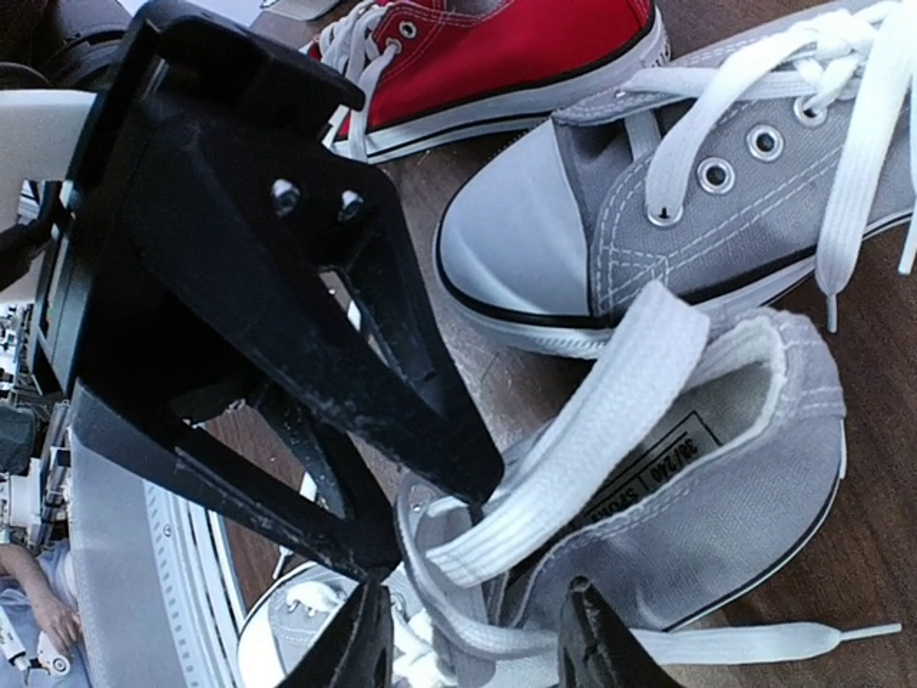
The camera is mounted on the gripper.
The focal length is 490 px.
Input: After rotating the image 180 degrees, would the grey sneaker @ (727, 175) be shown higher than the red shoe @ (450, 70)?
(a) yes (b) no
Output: (a)
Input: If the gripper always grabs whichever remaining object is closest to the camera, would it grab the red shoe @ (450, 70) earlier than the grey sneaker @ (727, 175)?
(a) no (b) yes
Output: (a)
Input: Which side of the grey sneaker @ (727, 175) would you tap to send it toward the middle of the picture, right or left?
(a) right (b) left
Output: (a)
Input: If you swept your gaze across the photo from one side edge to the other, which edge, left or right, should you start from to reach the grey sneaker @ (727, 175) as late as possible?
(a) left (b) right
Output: (a)
